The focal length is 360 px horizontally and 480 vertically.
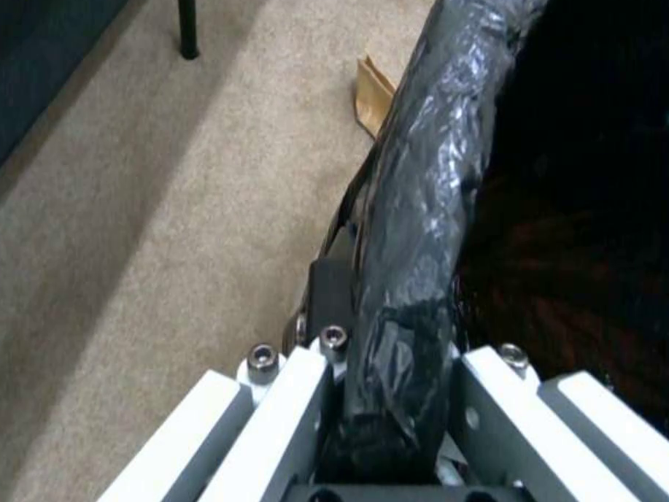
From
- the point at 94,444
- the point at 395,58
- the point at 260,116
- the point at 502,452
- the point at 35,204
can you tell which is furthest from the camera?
the point at 395,58

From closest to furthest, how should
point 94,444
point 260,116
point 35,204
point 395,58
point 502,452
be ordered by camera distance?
point 502,452 < point 94,444 < point 35,204 < point 260,116 < point 395,58

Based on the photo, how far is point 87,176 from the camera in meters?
0.441

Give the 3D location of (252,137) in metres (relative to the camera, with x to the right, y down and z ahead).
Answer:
(-0.124, -0.129, 0.537)

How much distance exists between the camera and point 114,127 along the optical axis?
47.4 centimetres

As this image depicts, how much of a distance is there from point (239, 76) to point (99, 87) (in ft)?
0.648

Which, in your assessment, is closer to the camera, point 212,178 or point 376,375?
point 376,375

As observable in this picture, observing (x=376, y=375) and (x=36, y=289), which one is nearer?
(x=376, y=375)

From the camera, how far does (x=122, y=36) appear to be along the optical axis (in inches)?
20.68

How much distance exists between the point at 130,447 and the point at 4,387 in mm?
130

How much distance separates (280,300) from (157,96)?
291 mm

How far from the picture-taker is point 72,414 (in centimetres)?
35.4

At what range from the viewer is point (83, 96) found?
1.555 ft

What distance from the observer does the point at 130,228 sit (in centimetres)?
43.7

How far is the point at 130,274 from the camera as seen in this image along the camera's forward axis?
41.8 cm

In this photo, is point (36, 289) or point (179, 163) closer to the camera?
point (36, 289)

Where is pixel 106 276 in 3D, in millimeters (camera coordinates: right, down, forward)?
(-267, 23, 408)

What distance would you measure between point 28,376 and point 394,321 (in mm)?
435

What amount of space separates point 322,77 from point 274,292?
0.319 m

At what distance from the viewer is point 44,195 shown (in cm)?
41.7

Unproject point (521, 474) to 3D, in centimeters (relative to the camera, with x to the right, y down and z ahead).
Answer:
(3.6, 3.2, 6.9)

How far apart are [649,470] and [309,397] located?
6.3 centimetres

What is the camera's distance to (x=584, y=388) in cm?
7.9
